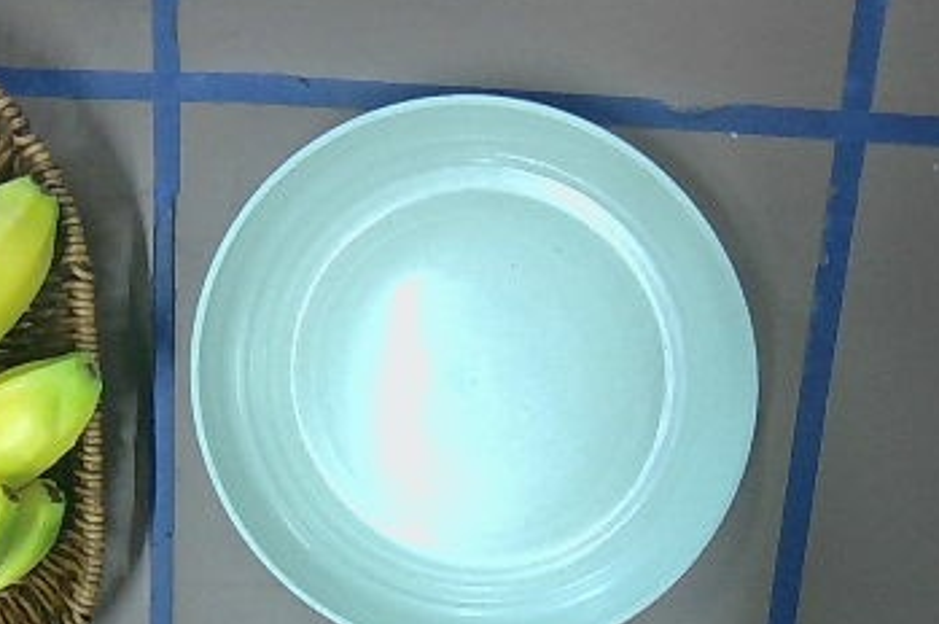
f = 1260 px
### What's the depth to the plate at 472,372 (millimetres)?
The plate at 472,372 sits about 448 mm away.

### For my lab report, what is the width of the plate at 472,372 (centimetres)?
Looks like 19.5 cm.

